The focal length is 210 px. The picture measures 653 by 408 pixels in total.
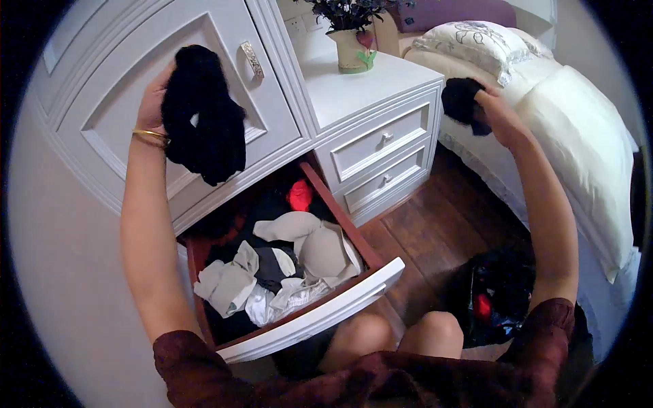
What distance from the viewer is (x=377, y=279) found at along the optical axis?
0.989 ft

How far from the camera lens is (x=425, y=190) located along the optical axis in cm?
96.2

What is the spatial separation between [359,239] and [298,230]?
0.14m

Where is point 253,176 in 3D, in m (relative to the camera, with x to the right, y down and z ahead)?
(-0.169, -0.053, 0.458)

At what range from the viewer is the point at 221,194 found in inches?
17.30

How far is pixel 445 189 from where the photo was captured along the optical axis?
0.93 metres

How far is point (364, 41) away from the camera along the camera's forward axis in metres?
0.52

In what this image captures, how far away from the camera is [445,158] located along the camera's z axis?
106.9 centimetres

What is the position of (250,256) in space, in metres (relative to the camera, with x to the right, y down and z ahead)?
(-0.164, 0.121, 0.417)

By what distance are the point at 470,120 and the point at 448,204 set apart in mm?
665

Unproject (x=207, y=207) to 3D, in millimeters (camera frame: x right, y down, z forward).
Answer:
(-280, 19, 435)

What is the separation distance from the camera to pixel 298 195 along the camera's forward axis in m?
0.53

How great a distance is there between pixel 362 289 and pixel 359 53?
0.65 meters

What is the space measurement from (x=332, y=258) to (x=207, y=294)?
0.29 metres

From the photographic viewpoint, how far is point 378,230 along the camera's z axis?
86.3 cm

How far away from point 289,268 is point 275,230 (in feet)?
0.29

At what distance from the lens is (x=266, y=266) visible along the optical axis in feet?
1.36

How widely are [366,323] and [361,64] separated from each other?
0.72 meters
